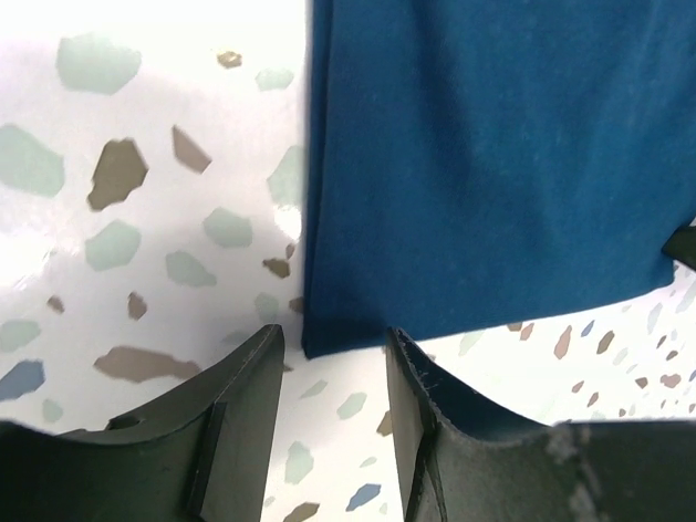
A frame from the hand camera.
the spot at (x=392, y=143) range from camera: 14.5 cm
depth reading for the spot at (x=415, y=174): 15.3 cm
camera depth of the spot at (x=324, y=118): 13.4 cm
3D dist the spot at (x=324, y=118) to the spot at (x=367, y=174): 2.3 cm
